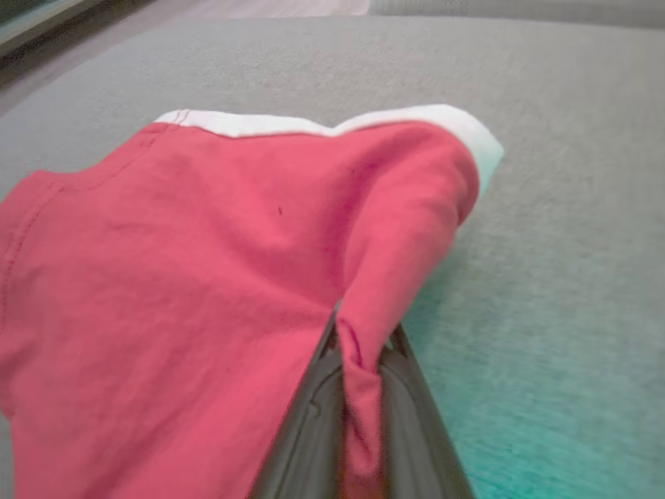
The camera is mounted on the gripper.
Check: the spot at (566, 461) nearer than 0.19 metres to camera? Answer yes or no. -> Yes.
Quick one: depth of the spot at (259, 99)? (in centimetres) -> Looks like 23.7 centimetres.
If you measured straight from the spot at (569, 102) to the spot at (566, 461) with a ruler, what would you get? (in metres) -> Best guess: 0.182 metres.
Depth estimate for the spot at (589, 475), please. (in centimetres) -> It's about 8.7 centimetres away.
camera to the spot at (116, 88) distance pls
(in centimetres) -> The spot at (116, 88) sits about 30.5 centimetres away.
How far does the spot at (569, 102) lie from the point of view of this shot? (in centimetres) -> Approximately 18.2 centimetres.
